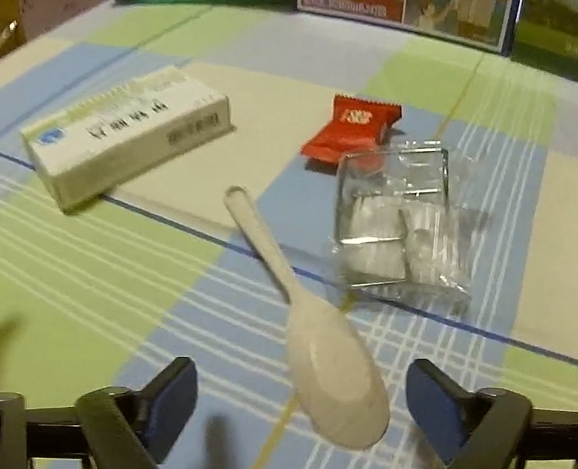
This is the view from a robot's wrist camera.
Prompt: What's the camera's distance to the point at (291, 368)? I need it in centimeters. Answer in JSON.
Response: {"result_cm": 18.9}

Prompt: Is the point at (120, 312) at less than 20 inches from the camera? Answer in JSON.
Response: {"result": true}

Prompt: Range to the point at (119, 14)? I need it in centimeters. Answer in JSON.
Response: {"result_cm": 49.7}

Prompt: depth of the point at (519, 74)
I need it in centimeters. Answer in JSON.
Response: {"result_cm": 39.6}

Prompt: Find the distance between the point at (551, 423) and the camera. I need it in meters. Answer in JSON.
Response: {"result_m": 0.080}

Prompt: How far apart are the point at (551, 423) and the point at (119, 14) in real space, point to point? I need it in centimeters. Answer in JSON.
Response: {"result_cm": 55.7}

